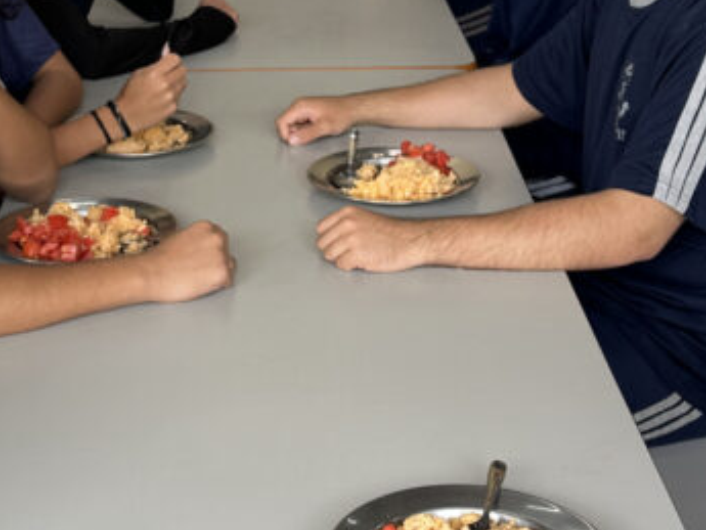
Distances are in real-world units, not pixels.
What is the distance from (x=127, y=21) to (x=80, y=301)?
1.71 m

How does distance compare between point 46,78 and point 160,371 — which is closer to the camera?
point 160,371

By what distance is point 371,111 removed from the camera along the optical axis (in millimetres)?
2575

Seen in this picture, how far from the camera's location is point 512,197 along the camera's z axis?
2301 mm

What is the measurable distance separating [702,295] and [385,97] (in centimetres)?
69

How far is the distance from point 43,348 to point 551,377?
2.00ft

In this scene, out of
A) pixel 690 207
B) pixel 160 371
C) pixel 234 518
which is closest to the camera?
pixel 234 518

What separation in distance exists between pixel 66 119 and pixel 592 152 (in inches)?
37.3

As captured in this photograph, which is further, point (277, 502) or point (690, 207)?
point (690, 207)

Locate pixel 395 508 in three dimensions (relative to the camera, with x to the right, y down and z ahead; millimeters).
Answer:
(41, 234, 1440)

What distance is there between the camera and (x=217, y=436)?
159cm

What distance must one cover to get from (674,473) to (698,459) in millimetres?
56

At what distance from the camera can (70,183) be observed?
7.75ft

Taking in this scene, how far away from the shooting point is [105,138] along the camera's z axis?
7.99 ft

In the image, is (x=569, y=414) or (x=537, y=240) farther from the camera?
(x=537, y=240)

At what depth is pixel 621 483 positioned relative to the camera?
1526 mm

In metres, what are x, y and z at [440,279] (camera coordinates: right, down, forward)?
(0.12, 0.02, 2.00)

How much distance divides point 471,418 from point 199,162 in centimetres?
94

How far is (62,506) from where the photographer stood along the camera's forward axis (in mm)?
1473

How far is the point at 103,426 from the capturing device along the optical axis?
161 centimetres

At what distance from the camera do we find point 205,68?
2.94 m

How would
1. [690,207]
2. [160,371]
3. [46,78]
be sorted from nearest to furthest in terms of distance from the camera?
[160,371], [690,207], [46,78]

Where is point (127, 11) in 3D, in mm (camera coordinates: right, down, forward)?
(-542, -611, 3505)
